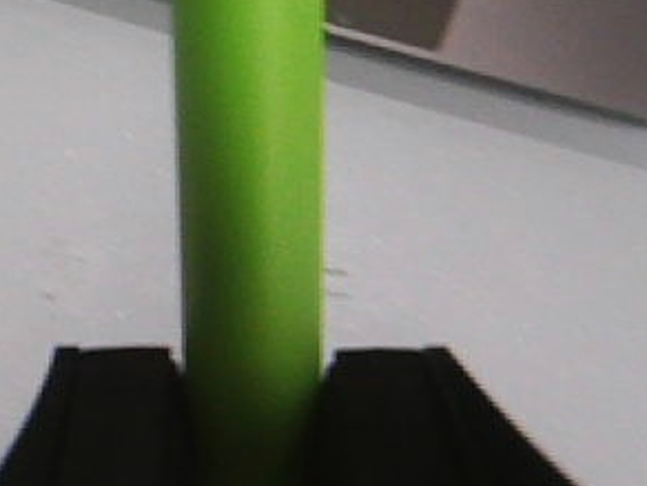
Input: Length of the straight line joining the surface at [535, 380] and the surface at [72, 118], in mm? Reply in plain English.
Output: Measured point to point, the surface at [535, 380] and the surface at [72, 118] are 185 mm apart.
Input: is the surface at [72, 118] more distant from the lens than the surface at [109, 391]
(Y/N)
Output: Y
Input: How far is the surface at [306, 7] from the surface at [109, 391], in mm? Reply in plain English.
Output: A string stretched from the surface at [306, 7] to the surface at [109, 391] would measure 41 mm.
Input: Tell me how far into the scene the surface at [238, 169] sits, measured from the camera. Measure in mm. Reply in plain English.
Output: From where the picture was taken, the surface at [238, 169] is about 101 mm away.
